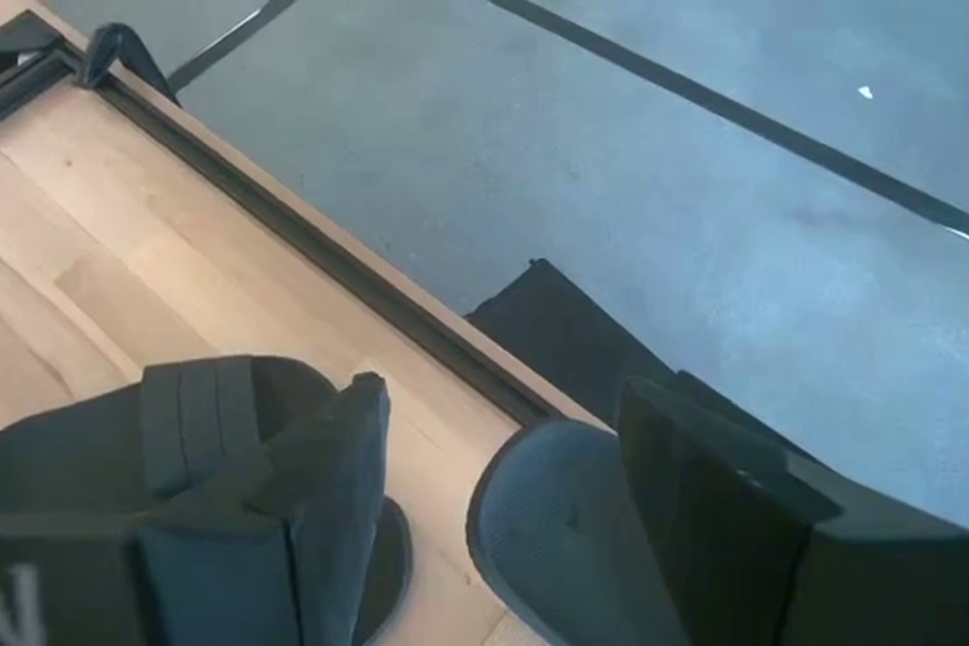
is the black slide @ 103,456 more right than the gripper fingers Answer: no
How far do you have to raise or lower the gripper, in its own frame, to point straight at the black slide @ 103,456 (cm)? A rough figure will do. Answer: down 16cm
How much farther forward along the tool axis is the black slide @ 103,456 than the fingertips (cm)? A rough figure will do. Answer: 23cm
